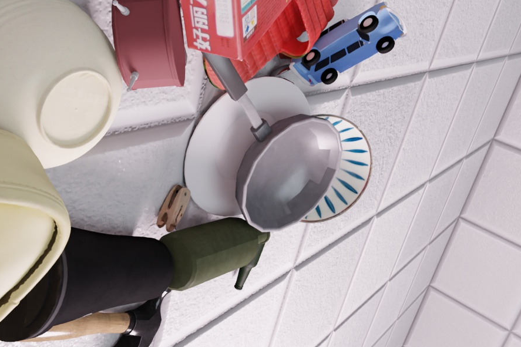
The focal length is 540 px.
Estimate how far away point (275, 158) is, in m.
0.663
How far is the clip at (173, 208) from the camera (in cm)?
67.7
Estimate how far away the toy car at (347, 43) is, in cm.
70.0
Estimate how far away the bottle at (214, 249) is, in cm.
72.5
